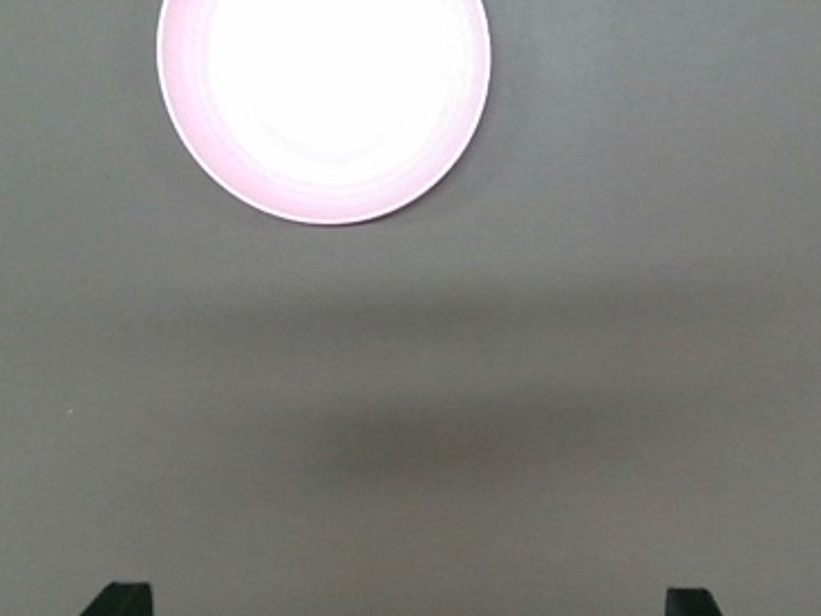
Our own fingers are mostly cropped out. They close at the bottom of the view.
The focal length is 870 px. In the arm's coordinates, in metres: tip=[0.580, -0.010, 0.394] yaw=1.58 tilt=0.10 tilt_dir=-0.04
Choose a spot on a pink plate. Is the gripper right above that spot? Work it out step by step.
Pink plate: at (323, 41)
Where the gripper would land: (454, 255)
Offset right in the image ~ -0.077 m
Offset up in the image ~ 0.134 m
Image right, in the arm's axes = (cos(yaw), sin(yaw)) = (cos(1.58), sin(1.58)) = (-0.009, 1.000)
Image up, in the arm's axes = (-sin(yaw), cos(yaw)) = (-1.000, -0.009)
Move = offset right * image right + offset up * image up = -0.077 * (-0.009, 1.000) + 0.134 * (-1.000, -0.009) = (-0.133, -0.078) m
Goal = tip + move = (0.580, -0.010) + (-0.133, -0.078) = (0.447, -0.088) m
Length of the move = sqrt((-0.133)**2 + (-0.078)**2) = 0.154 m
Lined up (within 0.02 m)? 0.154 >= 0.02, so no
